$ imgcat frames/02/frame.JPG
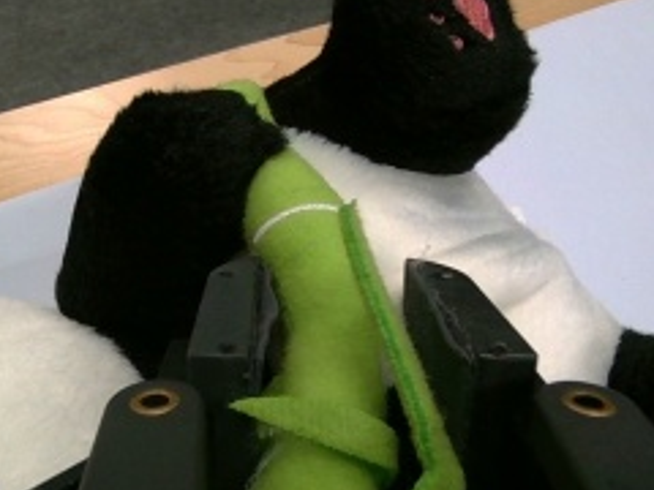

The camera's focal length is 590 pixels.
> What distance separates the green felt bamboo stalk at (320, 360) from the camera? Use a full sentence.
The scene depth at the green felt bamboo stalk at (320, 360) is 3.5 in.
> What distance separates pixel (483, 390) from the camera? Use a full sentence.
Measured from the camera, pixel (483, 390) is 3.1 in away.
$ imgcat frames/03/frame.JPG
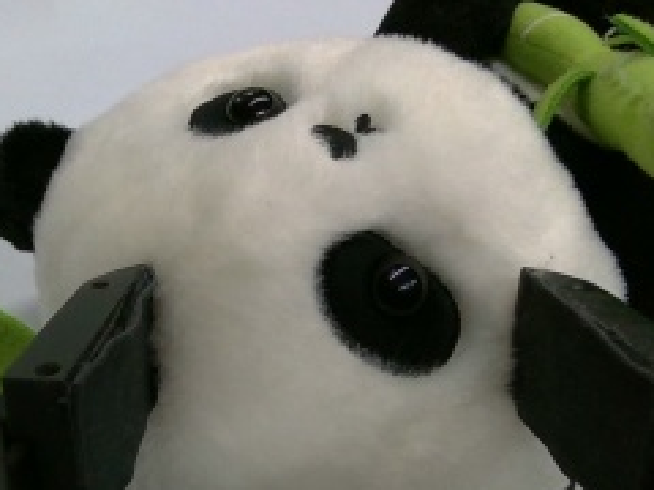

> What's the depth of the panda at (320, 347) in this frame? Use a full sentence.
In camera coordinates, the panda at (320, 347) has a depth of 4.2 in.
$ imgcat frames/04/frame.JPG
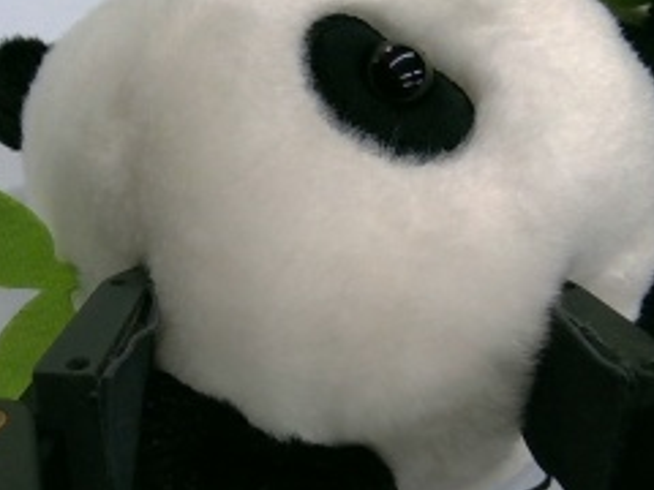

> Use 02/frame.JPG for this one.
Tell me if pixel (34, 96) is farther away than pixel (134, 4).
No
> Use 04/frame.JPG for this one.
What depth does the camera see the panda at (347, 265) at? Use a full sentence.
The panda at (347, 265) lies at roughly 3.7 in from the camera.
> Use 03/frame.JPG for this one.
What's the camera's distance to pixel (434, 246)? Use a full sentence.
Along the camera's viewing axis, pixel (434, 246) is 4.5 in out.
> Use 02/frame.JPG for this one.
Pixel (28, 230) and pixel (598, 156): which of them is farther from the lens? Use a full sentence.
As for pixel (28, 230) and pixel (598, 156), the farther away is pixel (598, 156).
